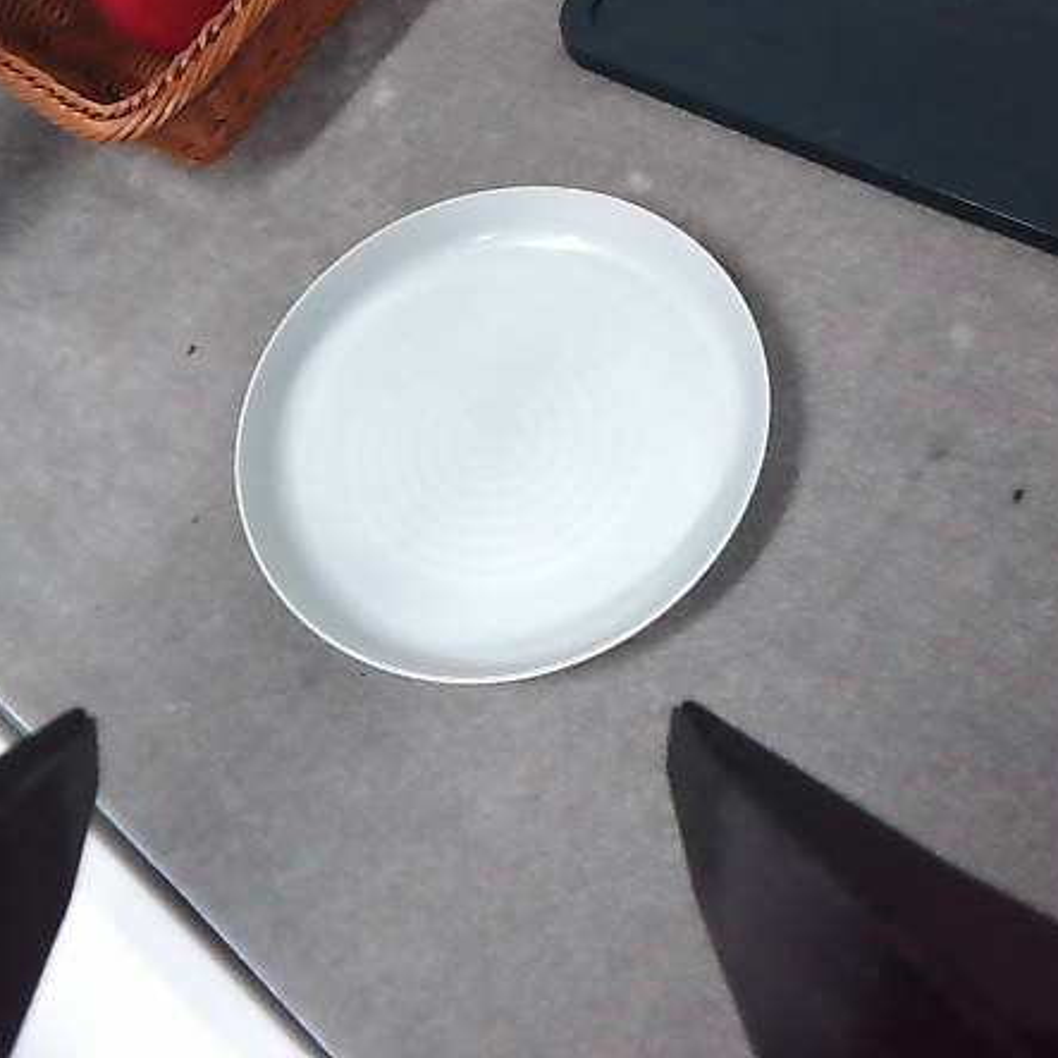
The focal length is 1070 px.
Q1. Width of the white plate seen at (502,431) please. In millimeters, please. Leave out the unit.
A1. 185

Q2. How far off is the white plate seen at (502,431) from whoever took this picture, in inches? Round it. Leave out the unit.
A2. 15

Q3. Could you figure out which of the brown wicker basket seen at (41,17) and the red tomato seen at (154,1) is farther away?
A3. brown wicker basket

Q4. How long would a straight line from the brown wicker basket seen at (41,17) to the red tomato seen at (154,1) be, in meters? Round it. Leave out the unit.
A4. 0.11

